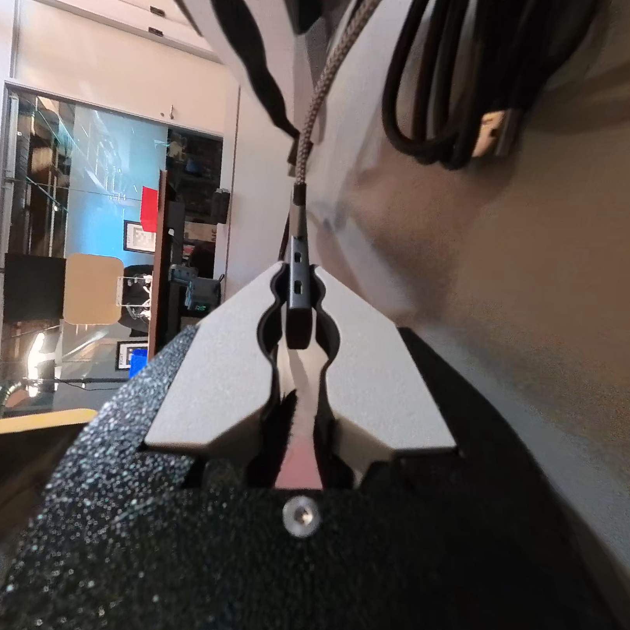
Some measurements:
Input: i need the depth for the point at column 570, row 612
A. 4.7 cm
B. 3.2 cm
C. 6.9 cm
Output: A
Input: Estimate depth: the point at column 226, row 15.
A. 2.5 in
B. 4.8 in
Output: B
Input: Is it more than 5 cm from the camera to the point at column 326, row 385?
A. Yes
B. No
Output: A
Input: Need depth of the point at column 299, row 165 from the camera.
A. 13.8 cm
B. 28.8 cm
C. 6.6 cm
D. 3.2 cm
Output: A
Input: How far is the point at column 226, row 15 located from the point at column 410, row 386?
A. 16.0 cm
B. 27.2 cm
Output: A
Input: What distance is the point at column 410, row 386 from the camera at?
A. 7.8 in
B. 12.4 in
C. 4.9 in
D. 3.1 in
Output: D
